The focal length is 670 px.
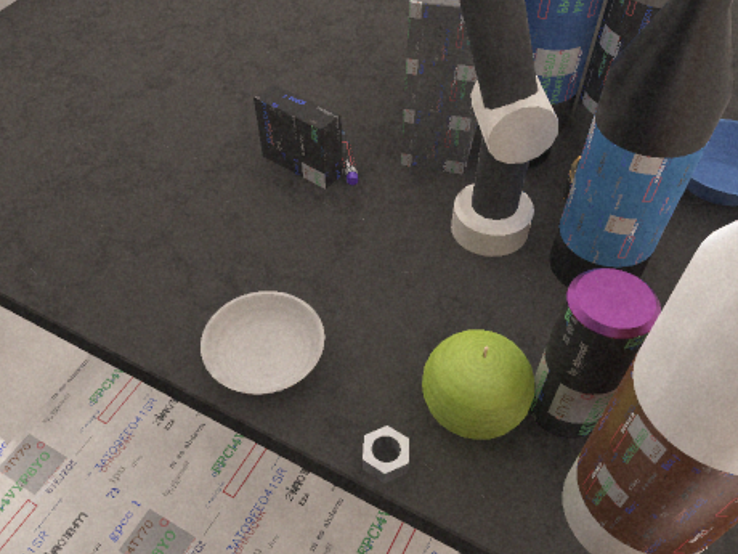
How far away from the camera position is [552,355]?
1.465 feet

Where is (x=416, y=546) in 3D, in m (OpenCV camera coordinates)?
(0.077, 0.450, 1.106)

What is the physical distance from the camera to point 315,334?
53.6 cm

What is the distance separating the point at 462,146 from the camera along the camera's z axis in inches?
25.77

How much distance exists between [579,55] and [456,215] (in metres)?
0.201

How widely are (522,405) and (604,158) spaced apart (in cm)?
18.3

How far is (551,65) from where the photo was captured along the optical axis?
65.3 cm

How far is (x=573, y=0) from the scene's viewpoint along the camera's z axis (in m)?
0.606

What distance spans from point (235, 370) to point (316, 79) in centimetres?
40.6

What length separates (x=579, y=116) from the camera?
0.697 metres

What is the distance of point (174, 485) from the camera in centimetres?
116.6

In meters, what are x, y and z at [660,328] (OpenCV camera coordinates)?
(0.133, 0.024, 0.321)

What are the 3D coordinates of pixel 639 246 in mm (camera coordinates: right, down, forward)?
(205, -23, 533)

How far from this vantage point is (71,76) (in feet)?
2.628

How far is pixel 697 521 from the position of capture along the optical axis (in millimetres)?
360
